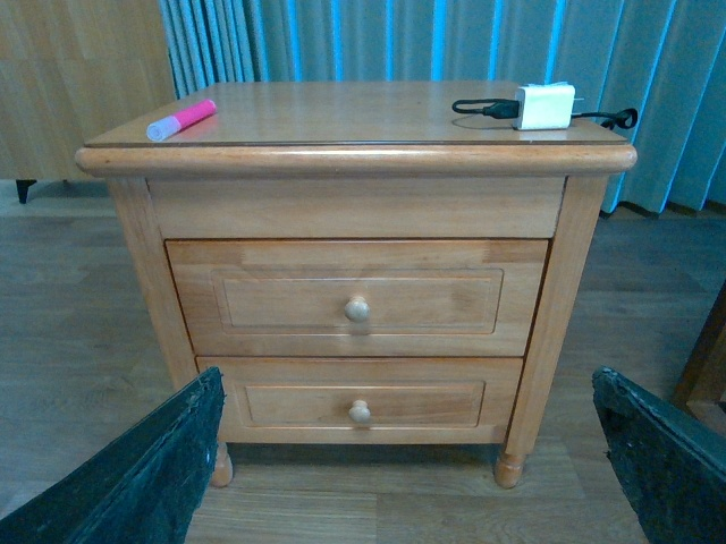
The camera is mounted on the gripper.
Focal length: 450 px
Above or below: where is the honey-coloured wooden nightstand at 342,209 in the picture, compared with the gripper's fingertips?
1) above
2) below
1) above
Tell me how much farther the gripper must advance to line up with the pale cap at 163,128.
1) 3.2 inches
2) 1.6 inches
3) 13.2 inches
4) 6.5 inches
3) 13.2 inches
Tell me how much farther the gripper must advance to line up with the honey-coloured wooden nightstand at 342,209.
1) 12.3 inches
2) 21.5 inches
1) 12.3 inches
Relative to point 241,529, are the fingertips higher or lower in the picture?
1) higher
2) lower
1) higher
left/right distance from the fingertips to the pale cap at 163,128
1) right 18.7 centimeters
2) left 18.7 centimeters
2) left 18.7 centimeters
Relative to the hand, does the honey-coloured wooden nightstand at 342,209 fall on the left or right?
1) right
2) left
2) left
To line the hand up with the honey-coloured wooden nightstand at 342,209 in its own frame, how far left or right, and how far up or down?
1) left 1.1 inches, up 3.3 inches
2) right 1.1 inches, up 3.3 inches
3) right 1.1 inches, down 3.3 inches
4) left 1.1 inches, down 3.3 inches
4) left 1.1 inches, down 3.3 inches
